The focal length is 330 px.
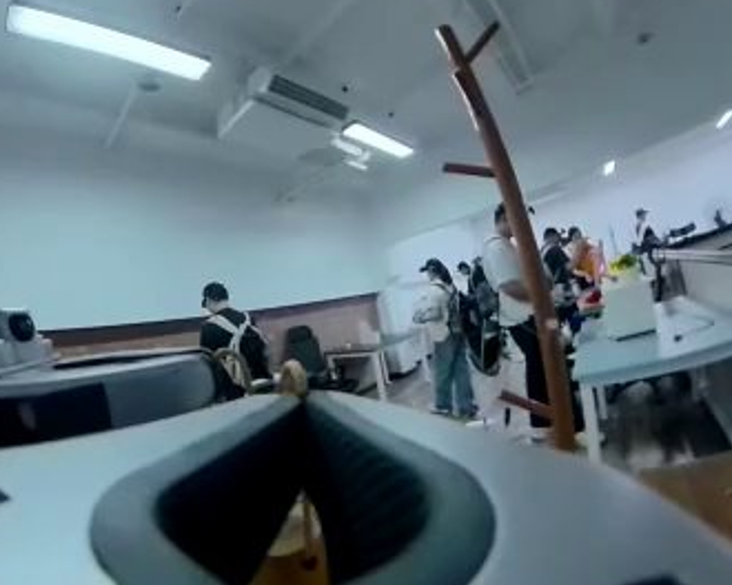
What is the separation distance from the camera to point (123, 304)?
249.7cm

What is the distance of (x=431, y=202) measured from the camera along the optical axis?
4.846m

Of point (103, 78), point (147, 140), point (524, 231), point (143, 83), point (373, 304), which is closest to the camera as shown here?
point (524, 231)

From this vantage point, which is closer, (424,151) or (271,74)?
(271,74)

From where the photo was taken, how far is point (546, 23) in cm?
265.4

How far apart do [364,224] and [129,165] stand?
11.832ft

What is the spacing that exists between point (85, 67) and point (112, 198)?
1192 mm

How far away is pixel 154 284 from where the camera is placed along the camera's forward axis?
8.984 feet

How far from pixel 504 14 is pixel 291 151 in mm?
2494

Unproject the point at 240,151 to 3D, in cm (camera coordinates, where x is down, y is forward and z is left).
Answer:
(-161.7, 345.4, 144.3)

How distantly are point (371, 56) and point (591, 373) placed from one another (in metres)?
2.992

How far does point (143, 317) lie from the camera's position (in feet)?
8.647

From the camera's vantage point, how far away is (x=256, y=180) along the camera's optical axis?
374.8cm

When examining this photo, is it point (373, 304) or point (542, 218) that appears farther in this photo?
point (542, 218)

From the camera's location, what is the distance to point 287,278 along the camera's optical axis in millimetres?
4030

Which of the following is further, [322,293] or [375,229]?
[375,229]

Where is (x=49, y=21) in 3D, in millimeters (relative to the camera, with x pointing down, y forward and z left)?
(-1313, 862, 1578)

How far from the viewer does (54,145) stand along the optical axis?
195.8 cm

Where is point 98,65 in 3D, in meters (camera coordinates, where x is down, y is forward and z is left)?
(-1.718, 1.702, 2.075)

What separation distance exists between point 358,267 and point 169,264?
2874 millimetres

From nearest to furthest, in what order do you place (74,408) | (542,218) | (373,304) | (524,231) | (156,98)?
(74,408) < (524,231) < (156,98) < (373,304) < (542,218)

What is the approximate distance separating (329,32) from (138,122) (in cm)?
198.1

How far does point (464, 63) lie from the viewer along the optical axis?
511 mm
